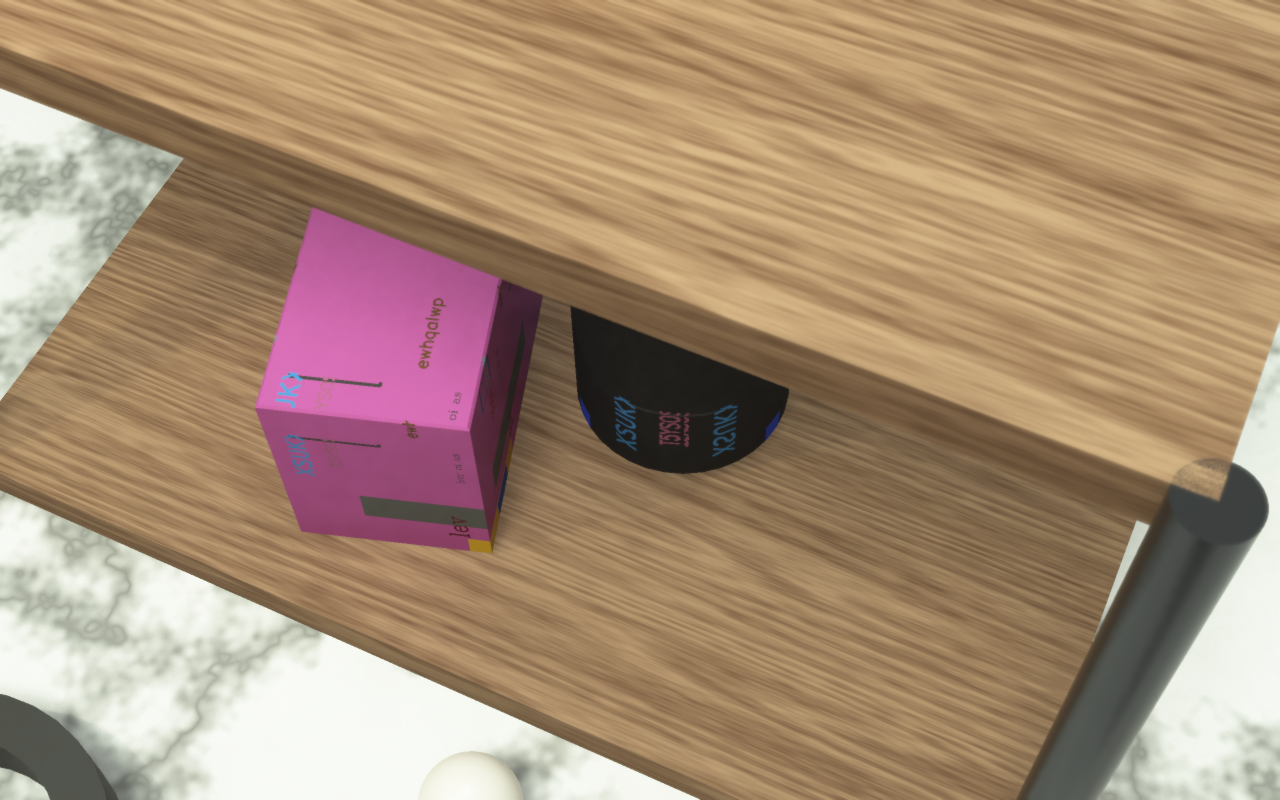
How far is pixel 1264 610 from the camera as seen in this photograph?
564 millimetres

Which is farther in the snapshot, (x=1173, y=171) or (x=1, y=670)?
(x=1, y=670)

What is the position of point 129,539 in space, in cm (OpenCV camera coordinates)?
(-16.2, 4.4, 57.4)

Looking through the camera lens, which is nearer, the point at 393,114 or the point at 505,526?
the point at 393,114

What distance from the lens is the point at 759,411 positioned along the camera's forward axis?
21.77 inches

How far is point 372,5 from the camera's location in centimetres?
35.8

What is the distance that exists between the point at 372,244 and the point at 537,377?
0.288 ft

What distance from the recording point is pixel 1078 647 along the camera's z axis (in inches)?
21.35

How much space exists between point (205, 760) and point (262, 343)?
0.141 metres

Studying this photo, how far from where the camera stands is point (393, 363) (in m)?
0.508

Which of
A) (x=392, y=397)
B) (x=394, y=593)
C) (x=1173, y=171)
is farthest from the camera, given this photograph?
(x=394, y=593)

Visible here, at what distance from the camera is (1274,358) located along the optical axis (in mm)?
613

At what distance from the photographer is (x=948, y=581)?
1.818ft

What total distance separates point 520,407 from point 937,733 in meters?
0.168

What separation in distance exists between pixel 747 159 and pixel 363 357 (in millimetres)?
201

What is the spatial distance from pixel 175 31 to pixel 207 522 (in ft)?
0.803

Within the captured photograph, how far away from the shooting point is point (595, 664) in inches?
21.32

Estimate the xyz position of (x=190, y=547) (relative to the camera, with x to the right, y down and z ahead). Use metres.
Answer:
(-0.140, 0.046, 0.564)

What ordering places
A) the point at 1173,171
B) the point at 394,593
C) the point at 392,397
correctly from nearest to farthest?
the point at 1173,171, the point at 392,397, the point at 394,593

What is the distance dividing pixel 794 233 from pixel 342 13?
10.2cm

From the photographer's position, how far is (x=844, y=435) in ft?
1.909

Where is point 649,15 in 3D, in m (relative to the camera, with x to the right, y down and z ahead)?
(0.002, -0.075, 0.355)

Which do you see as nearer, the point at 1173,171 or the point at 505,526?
the point at 1173,171
